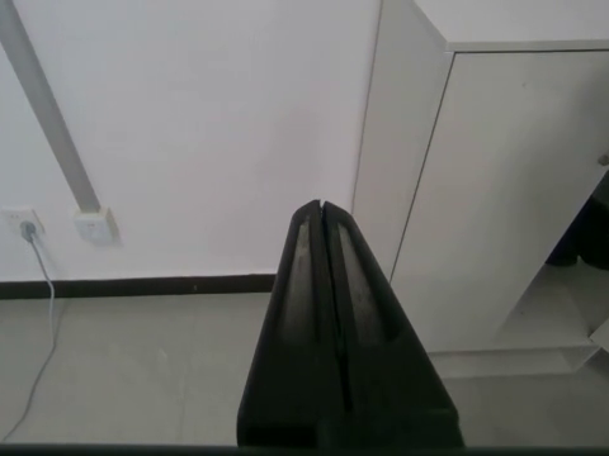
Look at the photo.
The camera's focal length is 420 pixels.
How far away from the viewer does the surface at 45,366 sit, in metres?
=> 0.895 metres
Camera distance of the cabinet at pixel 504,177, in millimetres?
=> 484 millimetres
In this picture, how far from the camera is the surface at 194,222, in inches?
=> 34.1 inches
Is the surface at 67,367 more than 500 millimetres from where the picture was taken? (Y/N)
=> Y
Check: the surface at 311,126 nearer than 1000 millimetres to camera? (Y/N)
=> Y
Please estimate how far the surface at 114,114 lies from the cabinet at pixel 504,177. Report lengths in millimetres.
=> 589 millimetres
